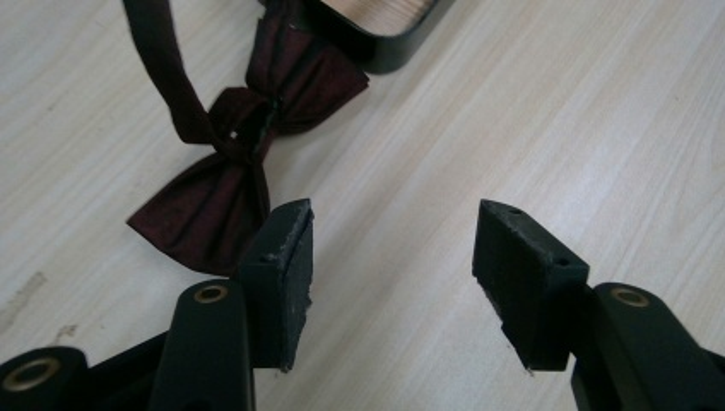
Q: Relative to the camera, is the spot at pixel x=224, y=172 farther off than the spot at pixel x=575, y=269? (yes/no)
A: yes
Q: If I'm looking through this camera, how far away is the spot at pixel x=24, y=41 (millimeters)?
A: 182mm
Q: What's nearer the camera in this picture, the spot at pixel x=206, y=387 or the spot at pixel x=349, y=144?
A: the spot at pixel x=206, y=387
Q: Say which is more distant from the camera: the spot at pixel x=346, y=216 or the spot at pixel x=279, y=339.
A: the spot at pixel x=346, y=216
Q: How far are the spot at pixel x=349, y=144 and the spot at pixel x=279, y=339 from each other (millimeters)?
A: 120mm
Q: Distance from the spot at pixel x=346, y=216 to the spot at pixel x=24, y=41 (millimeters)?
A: 181mm
